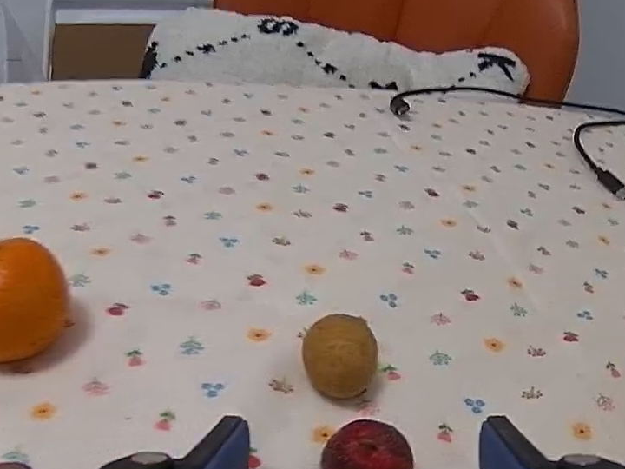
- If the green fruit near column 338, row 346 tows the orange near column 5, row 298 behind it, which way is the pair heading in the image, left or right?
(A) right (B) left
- A
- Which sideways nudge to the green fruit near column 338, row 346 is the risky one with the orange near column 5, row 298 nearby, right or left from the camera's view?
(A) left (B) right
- A
